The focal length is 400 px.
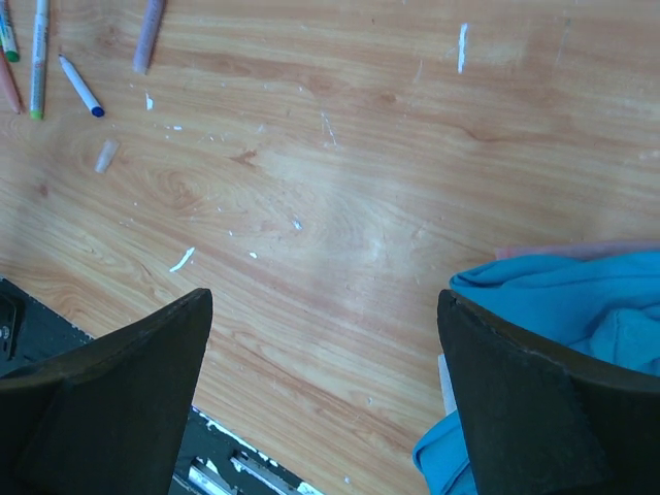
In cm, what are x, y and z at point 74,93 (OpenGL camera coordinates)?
(-24.3, 14.6, -38.2)

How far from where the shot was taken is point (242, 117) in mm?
292

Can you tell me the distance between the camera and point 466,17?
220mm

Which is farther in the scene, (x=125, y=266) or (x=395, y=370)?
(x=125, y=266)

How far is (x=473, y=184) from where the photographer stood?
0.726ft

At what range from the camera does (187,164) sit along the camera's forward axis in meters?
0.318

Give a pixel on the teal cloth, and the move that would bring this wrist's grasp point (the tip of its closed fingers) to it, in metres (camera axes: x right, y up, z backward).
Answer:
[557,299], offset (0.106, -0.004, -0.023)

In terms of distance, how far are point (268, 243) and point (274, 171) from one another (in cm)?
5.1

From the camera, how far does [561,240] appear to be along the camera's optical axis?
0.203m

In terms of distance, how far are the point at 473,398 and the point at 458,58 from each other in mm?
187

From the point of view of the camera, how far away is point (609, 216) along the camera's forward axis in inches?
7.60

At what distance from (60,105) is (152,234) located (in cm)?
18.2

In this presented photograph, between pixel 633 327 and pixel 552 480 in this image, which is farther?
pixel 633 327

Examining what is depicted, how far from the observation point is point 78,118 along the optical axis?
14.97 inches

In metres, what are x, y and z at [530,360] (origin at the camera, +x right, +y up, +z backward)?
(0.043, -0.024, -0.083)

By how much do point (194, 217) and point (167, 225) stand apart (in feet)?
0.102

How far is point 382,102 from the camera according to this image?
0.244 m

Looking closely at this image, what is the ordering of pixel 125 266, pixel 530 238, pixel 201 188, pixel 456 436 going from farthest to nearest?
1. pixel 125 266
2. pixel 201 188
3. pixel 530 238
4. pixel 456 436
